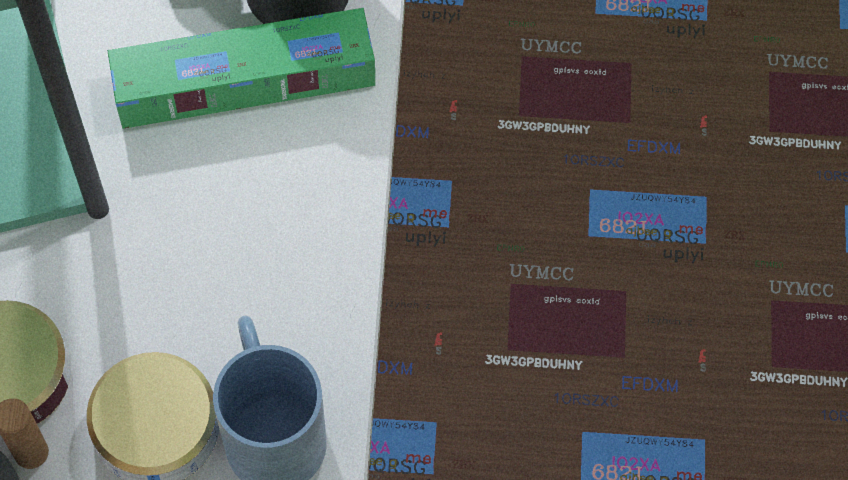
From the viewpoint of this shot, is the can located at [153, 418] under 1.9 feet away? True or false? false
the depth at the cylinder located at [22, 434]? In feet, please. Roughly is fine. 4 feet
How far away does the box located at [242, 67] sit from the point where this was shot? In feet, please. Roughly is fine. 5 feet
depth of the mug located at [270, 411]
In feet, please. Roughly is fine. 4 feet
